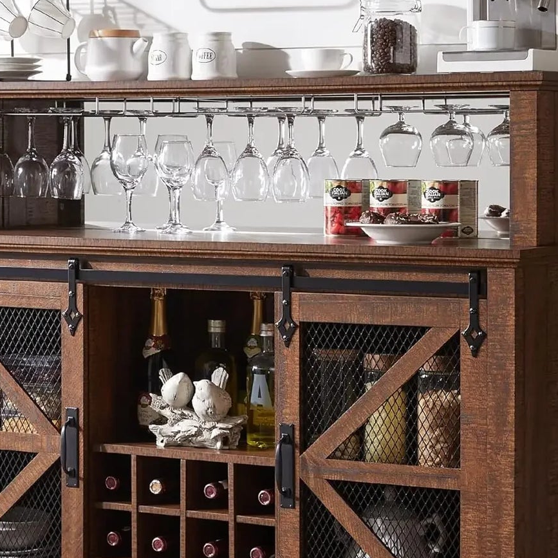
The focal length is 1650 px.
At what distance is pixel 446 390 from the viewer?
11.7 feet

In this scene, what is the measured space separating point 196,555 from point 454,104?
4.04 feet

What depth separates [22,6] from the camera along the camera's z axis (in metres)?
4.48

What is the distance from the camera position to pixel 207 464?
12.8ft

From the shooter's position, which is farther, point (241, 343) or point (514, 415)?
point (241, 343)

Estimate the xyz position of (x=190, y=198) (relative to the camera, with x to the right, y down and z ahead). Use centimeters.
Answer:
(-23, -21, 423)

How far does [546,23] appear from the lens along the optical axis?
12.1 feet

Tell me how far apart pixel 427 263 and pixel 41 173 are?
117cm

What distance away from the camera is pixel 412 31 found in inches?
149

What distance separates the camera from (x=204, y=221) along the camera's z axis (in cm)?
422

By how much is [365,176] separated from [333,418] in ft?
2.07

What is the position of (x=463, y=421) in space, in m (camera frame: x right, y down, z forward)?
(0.39, 0.30, 3.51)

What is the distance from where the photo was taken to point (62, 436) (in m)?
3.92

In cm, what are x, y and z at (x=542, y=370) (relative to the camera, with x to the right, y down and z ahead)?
(57, 20, 358)

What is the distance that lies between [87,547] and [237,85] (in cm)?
115

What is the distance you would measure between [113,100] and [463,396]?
124 centimetres

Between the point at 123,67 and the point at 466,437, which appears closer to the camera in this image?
the point at 466,437

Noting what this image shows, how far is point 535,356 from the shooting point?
3.54 m

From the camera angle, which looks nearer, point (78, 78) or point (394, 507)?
point (394, 507)

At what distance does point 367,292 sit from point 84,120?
3.85 feet

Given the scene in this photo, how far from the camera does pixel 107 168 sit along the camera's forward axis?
4.07m
